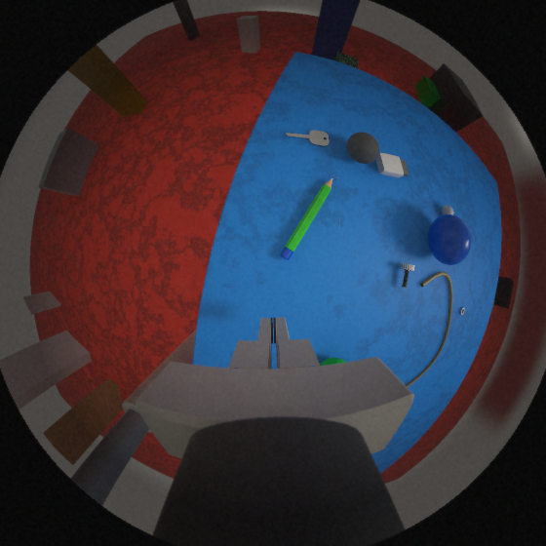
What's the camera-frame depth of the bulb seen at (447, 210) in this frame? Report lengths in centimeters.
16.4 centimetres.
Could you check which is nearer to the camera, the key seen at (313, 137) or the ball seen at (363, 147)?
The ball.
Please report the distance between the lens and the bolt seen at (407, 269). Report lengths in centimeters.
17.4 centimetres.
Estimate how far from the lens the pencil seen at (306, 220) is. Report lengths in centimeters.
17.4 centimetres.
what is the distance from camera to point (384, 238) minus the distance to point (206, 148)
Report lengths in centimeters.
-73.6 centimetres.
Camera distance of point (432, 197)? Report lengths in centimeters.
17.8 centimetres.
